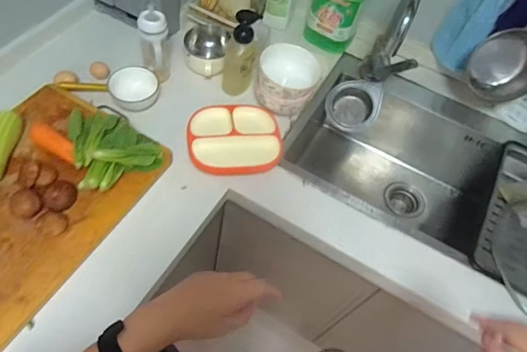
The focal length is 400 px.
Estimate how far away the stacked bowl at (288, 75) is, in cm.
91.0
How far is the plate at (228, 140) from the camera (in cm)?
88.6
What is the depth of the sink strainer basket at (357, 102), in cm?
107.6
